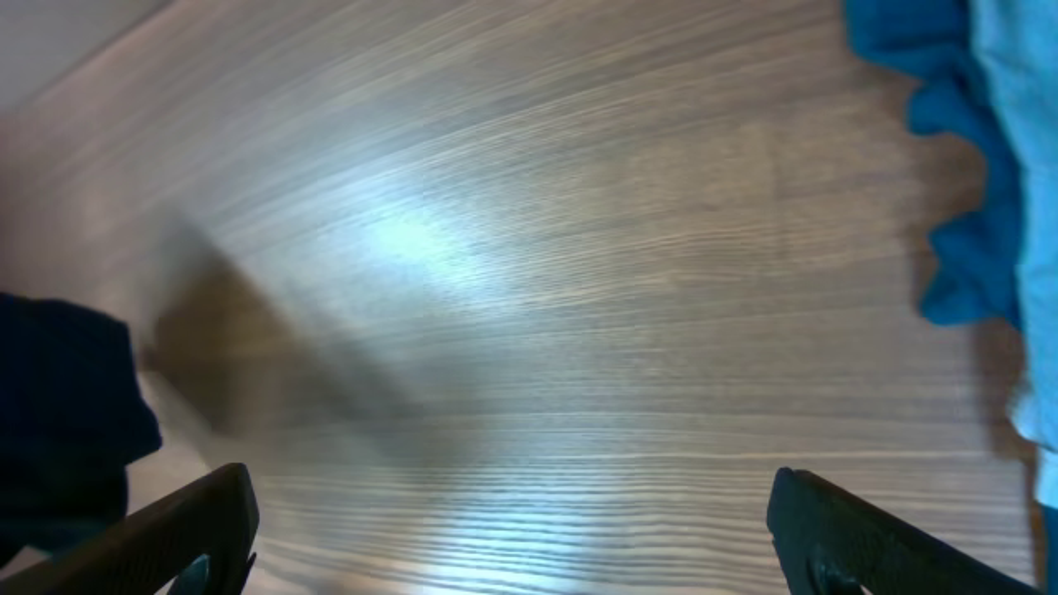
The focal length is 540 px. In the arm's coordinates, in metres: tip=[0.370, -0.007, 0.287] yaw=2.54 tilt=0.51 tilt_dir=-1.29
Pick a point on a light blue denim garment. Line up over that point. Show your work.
Light blue denim garment: at (1015, 83)
Where the gripper would land: (697, 302)
Gap right in the picture ~ 0.143 m
Gap up in the picture ~ 0.117 m
Picture right, in the arm's axes = (cos(yaw), sin(yaw)) = (cos(2.54), sin(2.54)) = (-0.824, 0.566)
Picture up, in the arm's axes = (-sin(yaw), cos(yaw)) = (-0.566, -0.824)
Move = gap right * picture right + gap up * picture up = 0.143 * (-0.824, 0.566) + 0.117 * (-0.566, -0.824) = (-0.184, -0.015) m
New position = tip + move = (0.370, -0.007) + (-0.184, -0.015) = (0.186, -0.022) m
Distance to move = sqrt((-0.184)**2 + (-0.015)**2) = 0.185 m
Lined up before the move (within 0.02 m)? 0.185 >= 0.02, so no
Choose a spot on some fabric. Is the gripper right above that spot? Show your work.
Fabric: at (910, 33)
Where the gripper would land: (697, 302)
Gap right in the picture ~ 0.107 m
Gap up in the picture ~ 0.156 m
Picture right, in the arm's axes = (cos(yaw), sin(yaw)) = (cos(2.54), sin(2.54)) = (-0.824, 0.566)
Picture up, in the arm's axes = (-sin(yaw), cos(yaw)) = (-0.566, -0.824)
Move = gap right * picture right + gap up * picture up = 0.107 * (-0.824, 0.566) + 0.156 * (-0.566, -0.824) = (-0.176, -0.068) m
New position = tip + move = (0.370, -0.007) + (-0.176, -0.068) = (0.194, -0.075) m
Distance to move = sqrt((-0.176)**2 + (-0.068)**2) = 0.189 m
Lined up (within 0.02 m)? 0.189 >= 0.02, so no
